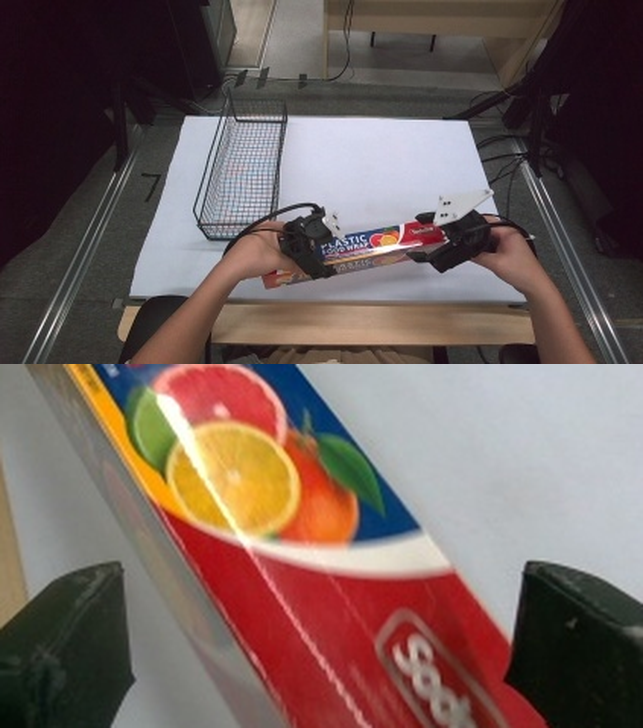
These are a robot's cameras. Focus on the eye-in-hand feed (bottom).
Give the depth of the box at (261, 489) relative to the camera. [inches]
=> approximately 5.1 in
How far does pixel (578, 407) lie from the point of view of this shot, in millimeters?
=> approximately 277 mm
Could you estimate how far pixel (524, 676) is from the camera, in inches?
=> approximately 4.0 in
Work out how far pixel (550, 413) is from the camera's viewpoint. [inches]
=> approximately 10.8 in
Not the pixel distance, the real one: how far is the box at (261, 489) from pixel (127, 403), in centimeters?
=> approximately 3.8 cm
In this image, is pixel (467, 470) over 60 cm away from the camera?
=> no
